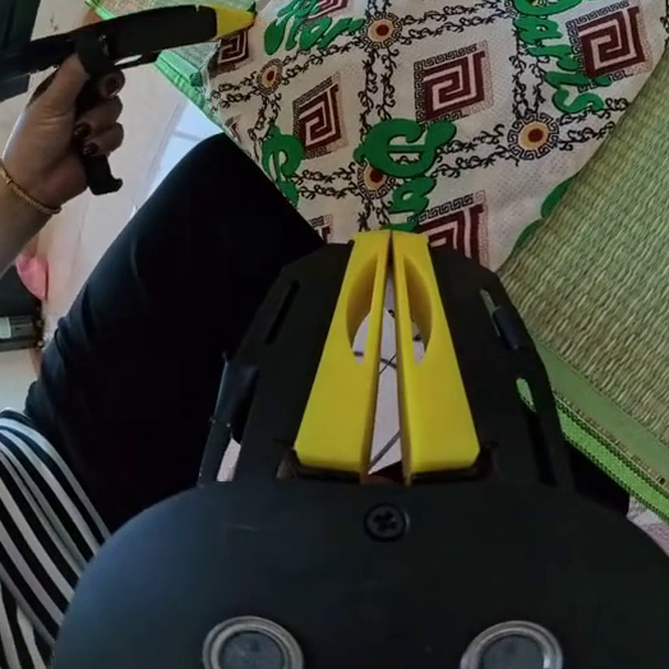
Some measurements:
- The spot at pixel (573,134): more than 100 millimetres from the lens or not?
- Yes.
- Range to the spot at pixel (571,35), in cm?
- It's roughly 12.6 centimetres from the lens.
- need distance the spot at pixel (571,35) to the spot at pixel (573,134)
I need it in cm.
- Around 6.9 centimetres, point to point.
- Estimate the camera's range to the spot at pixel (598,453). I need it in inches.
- It's roughly 6.9 inches from the lens.
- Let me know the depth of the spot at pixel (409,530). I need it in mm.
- Roughly 51 millimetres from the viewpoint.
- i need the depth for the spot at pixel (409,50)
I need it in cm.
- I'd say 17.1 centimetres.
